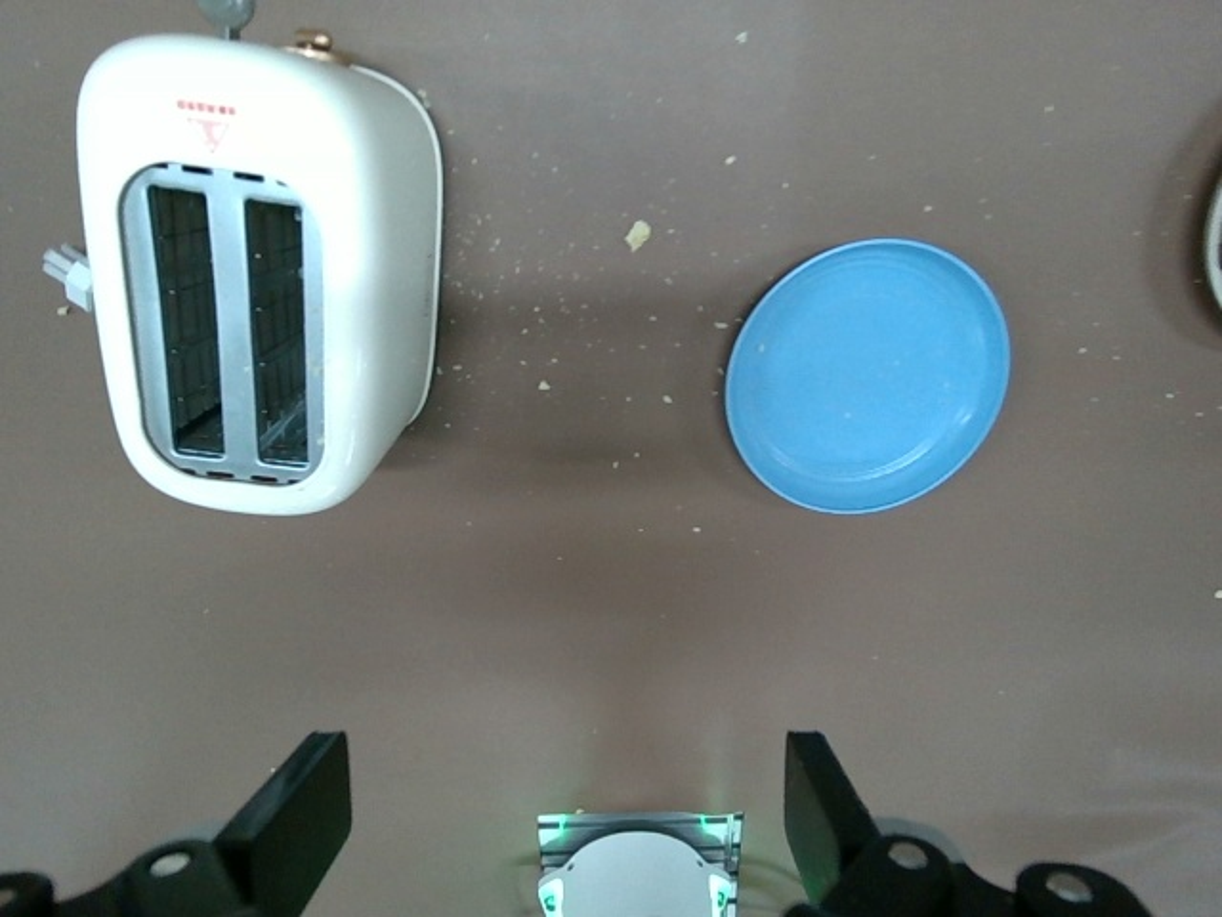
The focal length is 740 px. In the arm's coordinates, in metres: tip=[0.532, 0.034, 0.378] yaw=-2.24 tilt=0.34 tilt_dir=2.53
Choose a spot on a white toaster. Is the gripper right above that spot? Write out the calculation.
White toaster: at (260, 182)
Spot straight below the gripper: (590, 327)
Error right in the picture ≈ -0.141 m
Error up in the picture ≈ 0.107 m
Picture right, in the arm's axes = (cos(yaw), sin(yaw)) = (cos(-2.24), sin(-2.24)) = (-0.620, -0.784)
Picture up, in the arm's axes = (-sin(yaw), cos(yaw)) = (0.784, -0.620)
Move = error right * picture right + error up * picture up = -0.141 * (-0.620, -0.784) + 0.107 * (0.784, -0.620) = (0.171, 0.044) m
Goal = tip + move = (0.532, 0.034) + (0.171, 0.044) = (0.703, 0.078) m
Distance to move = sqrt(0.171^2 + 0.044^2) = 0.177 m
Lined up (within 0.02 m)? 0.177 >= 0.02, so no
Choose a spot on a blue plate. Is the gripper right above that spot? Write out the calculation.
Blue plate: at (867, 373)
Spot straight below the gripper: (590, 327)
Error right in the picture ≈ 0.198 m
Error up in the picture ≈ -0.036 m
Picture right, in the arm's axes = (cos(yaw), sin(yaw)) = (cos(-2.24), sin(-2.24)) = (-0.620, -0.784)
Picture up, in the arm's axes = (-sin(yaw), cos(yaw)) = (0.784, -0.620)
Move = error right * picture right + error up * picture up = 0.198 * (-0.620, -0.784) + (-0.036) * (0.784, -0.620) = (-0.151, -0.133) m
Goal = tip + move = (0.532, 0.034) + (-0.151, -0.133) = (0.381, -0.099) m
Distance to move = sqrt((-0.151)^2 + (-0.133)^2) = 0.201 m
Lined up (within 0.02 m)? 0.201 >= 0.02, so no
